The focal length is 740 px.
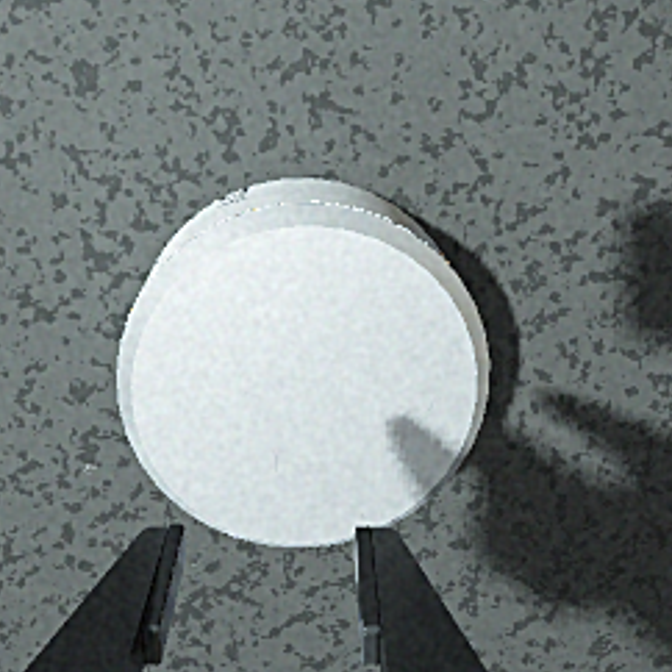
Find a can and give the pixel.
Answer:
(301, 365)

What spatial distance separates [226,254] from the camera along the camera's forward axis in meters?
0.156

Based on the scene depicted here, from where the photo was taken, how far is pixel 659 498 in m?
0.233

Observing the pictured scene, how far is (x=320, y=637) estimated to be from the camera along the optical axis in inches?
9.56

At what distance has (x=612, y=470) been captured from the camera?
0.228m

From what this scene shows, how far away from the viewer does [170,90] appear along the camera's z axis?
173 mm

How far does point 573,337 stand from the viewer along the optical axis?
210mm
